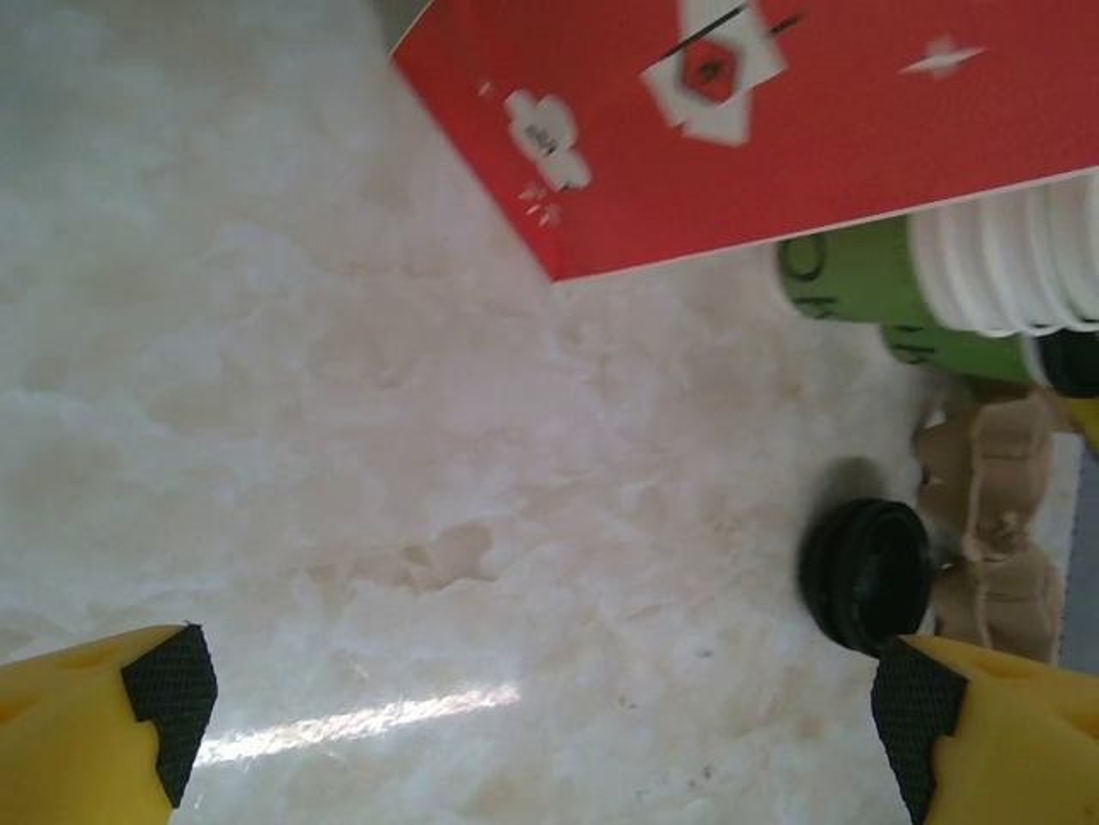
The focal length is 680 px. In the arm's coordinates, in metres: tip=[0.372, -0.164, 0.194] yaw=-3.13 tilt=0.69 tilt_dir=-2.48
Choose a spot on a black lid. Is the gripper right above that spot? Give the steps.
Black lid: at (1070, 353)
Where the gripper would land: (274, 488)
Offset right in the picture ≈ 0.353 m
Offset up in the picture ≈ 0.053 m
Picture right, in the arm's axes = (cos(yaw), sin(yaw)) = (cos(-3.13), sin(-3.13)) = (-1.000, -0.012)
Picture up, in the arm's axes = (-sin(yaw), cos(yaw)) = (0.012, -1.000)
Move = offset right × picture right + offset up × picture up = 0.353 × (-1.000, -0.012) + 0.053 × (0.012, -1.000) = (-0.352, -0.057) m
Target = tip + move = (0.372, -0.164) + (-0.352, -0.057) = (0.020, -0.221) m
Distance to move = √((-0.352)² + (-0.057)²) = 0.357 m
Lined up (within 0.02 m)? 0.357 ≥ 0.02, so no
